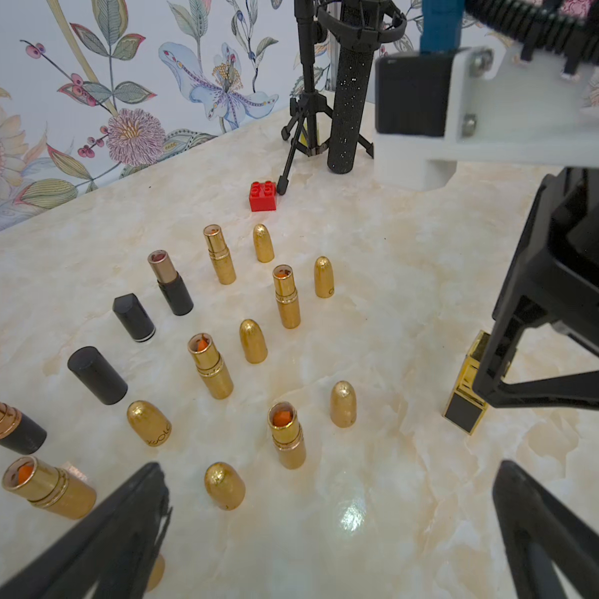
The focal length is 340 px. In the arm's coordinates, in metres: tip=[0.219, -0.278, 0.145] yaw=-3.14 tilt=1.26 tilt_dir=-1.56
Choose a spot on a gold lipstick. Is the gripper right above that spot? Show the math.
Gold lipstick: at (211, 367)
Spot straight below the gripper: (338, 569)
Offset right in the image: about -0.088 m
Offset up in the image: about 0.103 m
Image right, in the arm's axes = (cos(yaw), sin(yaw)) = (cos(-3.14), sin(-3.14)) = (-1.000, -0.002)
Image up, in the arm's axes = (-sin(yaw), cos(yaw)) = (0.002, -1.000)
Move = offset right * image right + offset up * image up = -0.088 * (-1.000, -0.002) + 0.103 * (0.002, -1.000) = (0.088, -0.103) m
Target = tip + move = (0.219, -0.278) + (0.088, -0.103) = (0.307, -0.381) m
Length of the move = sqrt(0.088^2 + (-0.103)^2) = 0.135 m
Lined up (within 0.02 m)? 0.135 >= 0.02, so no
